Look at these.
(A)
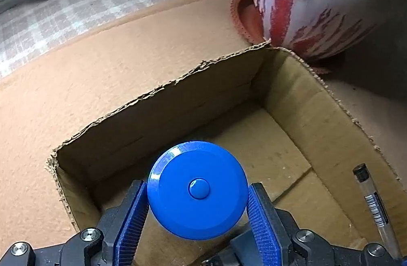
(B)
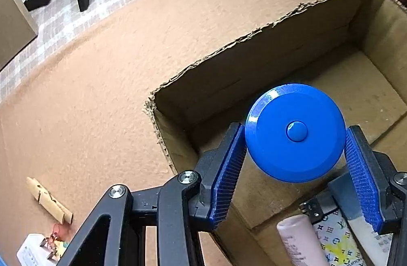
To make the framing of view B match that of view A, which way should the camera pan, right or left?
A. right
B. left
A
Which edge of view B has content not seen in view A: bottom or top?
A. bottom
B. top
A
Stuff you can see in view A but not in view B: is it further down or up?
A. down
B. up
B
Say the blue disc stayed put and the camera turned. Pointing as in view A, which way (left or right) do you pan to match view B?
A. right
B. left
B
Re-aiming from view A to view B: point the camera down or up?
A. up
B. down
B
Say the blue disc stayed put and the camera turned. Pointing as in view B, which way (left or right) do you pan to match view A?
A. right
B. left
A
